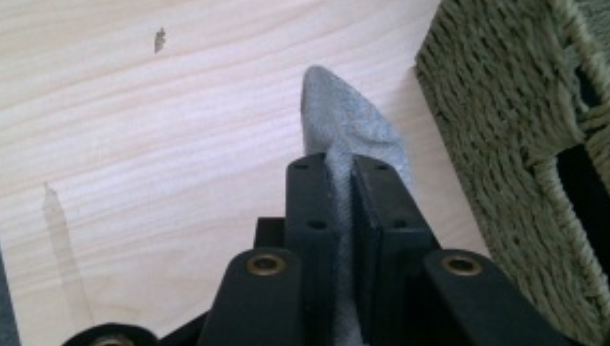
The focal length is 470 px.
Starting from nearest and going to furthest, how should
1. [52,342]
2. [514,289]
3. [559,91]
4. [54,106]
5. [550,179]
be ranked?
1. [514,289]
2. [559,91]
3. [550,179]
4. [52,342]
5. [54,106]

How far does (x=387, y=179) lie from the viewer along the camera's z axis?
10.5 centimetres

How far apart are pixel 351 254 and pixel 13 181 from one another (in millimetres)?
222

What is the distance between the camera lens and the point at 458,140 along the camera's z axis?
9.73 inches

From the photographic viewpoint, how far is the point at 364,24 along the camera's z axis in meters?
0.28

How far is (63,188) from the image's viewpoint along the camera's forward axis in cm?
25.0

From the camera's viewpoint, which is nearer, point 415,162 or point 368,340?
point 368,340

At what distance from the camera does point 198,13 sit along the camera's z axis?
0.925ft

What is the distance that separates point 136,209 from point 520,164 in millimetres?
190

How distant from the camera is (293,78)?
0.27 metres

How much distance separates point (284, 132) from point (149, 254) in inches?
3.86

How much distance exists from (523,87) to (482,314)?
0.467 ft

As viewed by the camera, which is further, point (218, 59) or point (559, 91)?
point (218, 59)

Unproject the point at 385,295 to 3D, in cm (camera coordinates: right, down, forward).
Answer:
(1.5, 2.3, 8.5)

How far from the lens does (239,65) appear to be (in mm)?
273

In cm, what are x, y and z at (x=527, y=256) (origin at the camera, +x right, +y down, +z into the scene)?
(10.3, 3.9, 21.3)

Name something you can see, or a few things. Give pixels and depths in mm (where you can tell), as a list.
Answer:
- grey sock [338,121]
- woven basket [505,108]: 197 mm

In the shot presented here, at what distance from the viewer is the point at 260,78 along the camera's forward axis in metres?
0.27
